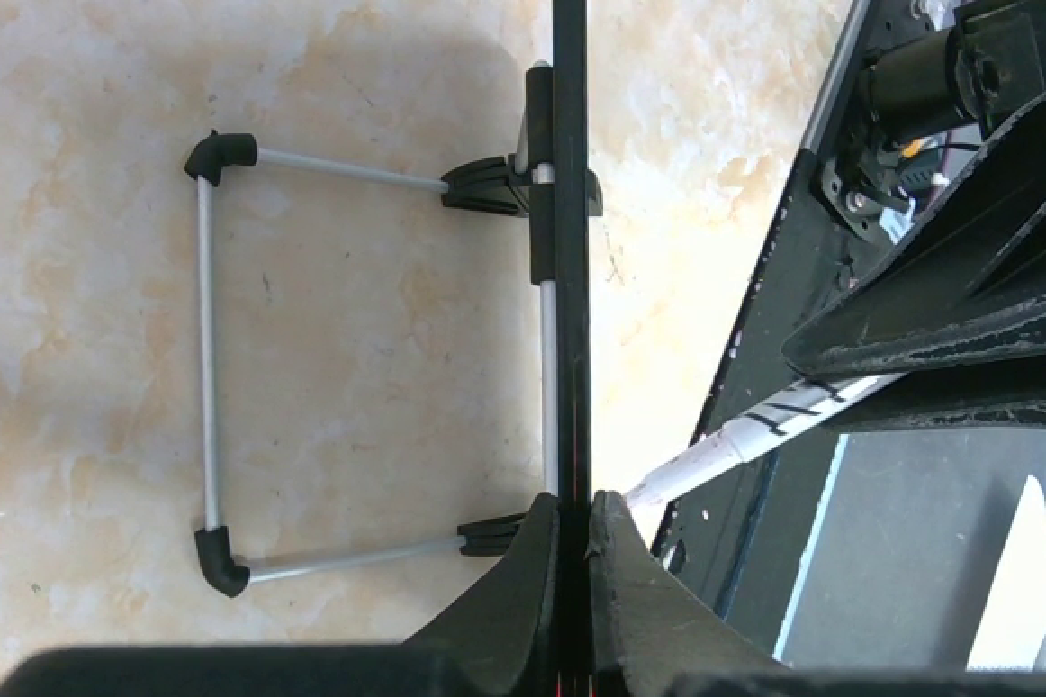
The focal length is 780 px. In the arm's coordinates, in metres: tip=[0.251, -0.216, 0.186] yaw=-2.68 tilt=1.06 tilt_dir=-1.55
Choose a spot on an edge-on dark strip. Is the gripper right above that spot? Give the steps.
Edge-on dark strip: at (571, 249)
Spot straight below the gripper: (293, 476)
Error right in the picture ≈ -0.014 m (measured parallel to the ground, though from here the point appears right of the landing spot)
Error up in the picture ≈ 0.045 m
Picture right, in the arm's axes = (cos(yaw), sin(yaw)) = (cos(-2.68), sin(-2.68)) = (-0.895, -0.445)
Picture up, in the arm's axes = (-sin(yaw), cos(yaw)) = (0.445, -0.895)
Move = error right × picture right + error up × picture up = -0.014 × (-0.895, -0.445) + 0.045 × (0.445, -0.895) = (0.033, -0.034) m
Goal = tip + move = (0.251, -0.216) + (0.033, -0.034) = (0.284, -0.250) m
Length of the move = √(0.033² + (-0.034)²) = 0.047 m
Lined up (within 0.02 m)? 0.047 ≥ 0.02, so no
